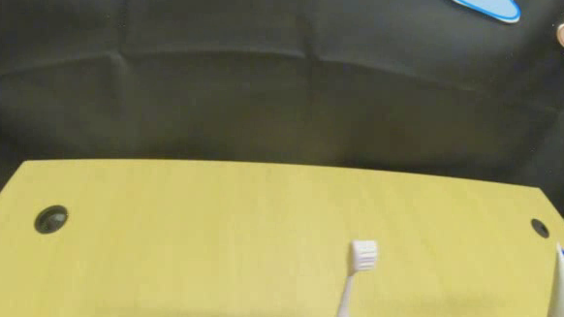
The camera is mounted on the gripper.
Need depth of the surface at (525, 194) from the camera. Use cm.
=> Approximately 66.9 cm.
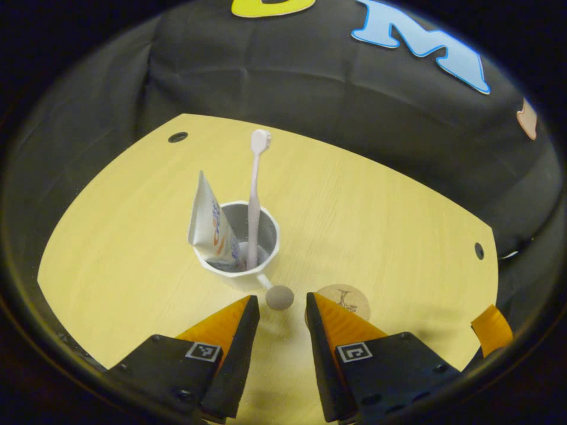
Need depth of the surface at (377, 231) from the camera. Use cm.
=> Approximately 34.0 cm.
